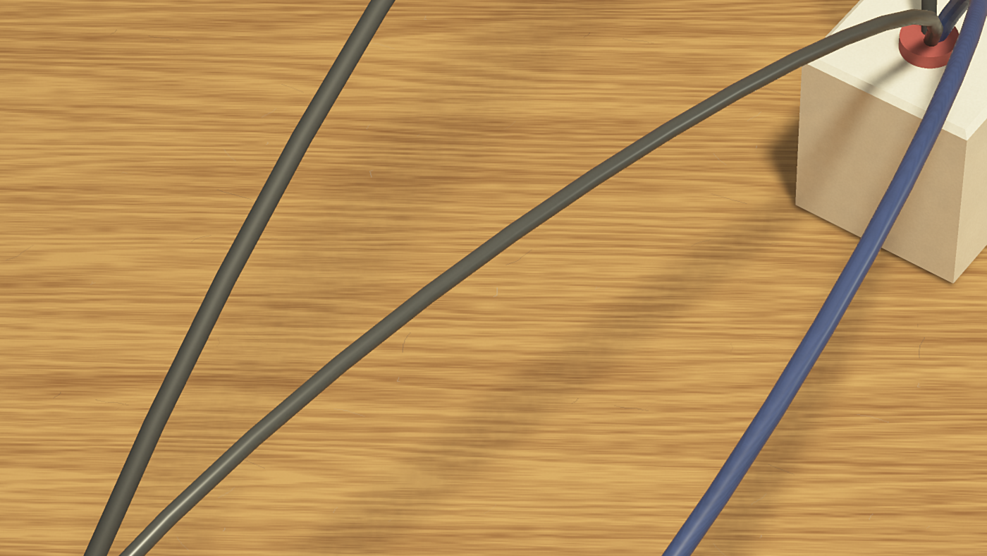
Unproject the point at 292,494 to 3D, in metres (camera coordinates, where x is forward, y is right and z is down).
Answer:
(1.112, -0.061, 0.066)

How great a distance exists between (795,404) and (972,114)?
10.5cm

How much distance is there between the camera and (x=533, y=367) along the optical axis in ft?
3.750

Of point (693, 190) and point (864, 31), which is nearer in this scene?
point (864, 31)

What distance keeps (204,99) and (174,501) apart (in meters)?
0.363

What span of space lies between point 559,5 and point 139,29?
0.144 metres

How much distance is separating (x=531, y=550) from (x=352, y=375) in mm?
90

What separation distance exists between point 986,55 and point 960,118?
0.095 feet

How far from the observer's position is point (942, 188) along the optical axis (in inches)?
44.56

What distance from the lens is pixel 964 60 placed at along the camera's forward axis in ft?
3.384

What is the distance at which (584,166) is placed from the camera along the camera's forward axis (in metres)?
1.200

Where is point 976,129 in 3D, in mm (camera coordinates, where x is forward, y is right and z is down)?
(1113, 147, -45)

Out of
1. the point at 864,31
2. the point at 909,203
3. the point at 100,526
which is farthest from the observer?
the point at 909,203

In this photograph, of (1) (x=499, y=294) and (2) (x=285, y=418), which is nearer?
(2) (x=285, y=418)

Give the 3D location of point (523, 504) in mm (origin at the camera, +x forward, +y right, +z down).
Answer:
(1107, 9, 68)

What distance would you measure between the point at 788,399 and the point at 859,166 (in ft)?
0.730

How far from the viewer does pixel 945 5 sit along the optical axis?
114.7 centimetres

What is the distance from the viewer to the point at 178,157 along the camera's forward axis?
1.209 m

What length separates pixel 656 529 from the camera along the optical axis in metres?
1.099

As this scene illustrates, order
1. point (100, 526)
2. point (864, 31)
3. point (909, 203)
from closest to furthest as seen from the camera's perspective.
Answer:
point (100, 526), point (864, 31), point (909, 203)

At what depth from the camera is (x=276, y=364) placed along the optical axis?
1147 mm

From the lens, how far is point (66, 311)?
1.165 m

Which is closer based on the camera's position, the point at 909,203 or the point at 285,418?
the point at 285,418
